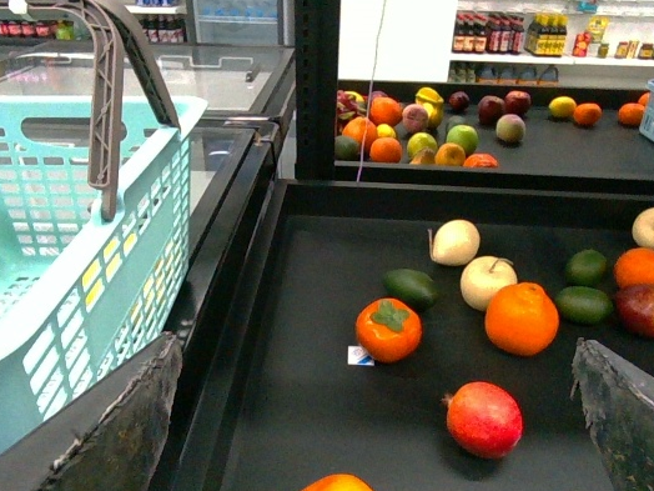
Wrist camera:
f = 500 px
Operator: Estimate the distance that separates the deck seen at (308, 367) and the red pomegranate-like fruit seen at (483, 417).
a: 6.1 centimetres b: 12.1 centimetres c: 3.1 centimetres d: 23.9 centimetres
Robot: d
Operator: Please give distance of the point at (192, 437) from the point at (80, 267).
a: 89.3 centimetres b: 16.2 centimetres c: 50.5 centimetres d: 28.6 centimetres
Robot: d
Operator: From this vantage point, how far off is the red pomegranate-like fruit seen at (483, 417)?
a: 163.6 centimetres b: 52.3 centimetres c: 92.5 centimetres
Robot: b
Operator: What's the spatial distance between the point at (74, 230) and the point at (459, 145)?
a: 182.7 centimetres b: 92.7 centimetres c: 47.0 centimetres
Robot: b
